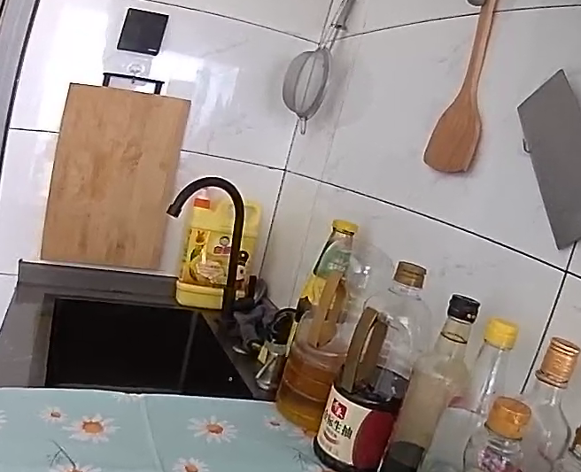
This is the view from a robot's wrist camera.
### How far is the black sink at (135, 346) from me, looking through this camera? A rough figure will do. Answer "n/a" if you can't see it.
approximately 1079 millimeters

